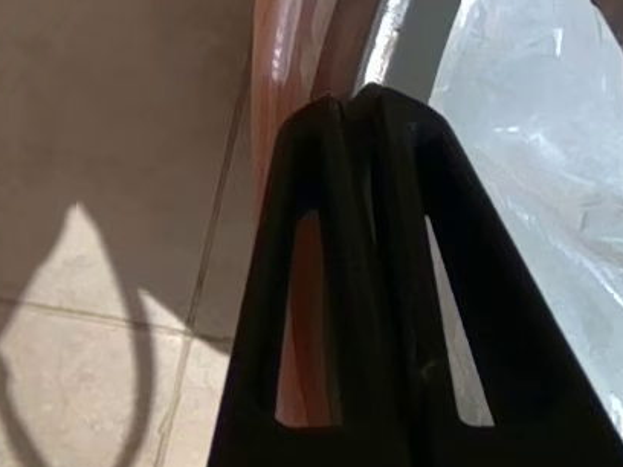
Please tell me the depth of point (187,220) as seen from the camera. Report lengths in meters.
Roughly 0.414 m from the viewpoint.
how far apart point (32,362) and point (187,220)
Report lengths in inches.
It's about 3.5 in.
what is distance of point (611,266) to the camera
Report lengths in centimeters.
Roughly 16.9 cm.
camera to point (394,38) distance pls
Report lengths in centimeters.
12.7 cm.
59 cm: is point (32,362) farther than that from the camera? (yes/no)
No.
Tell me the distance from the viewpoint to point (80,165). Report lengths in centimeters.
I'd estimate 40.1 cm.
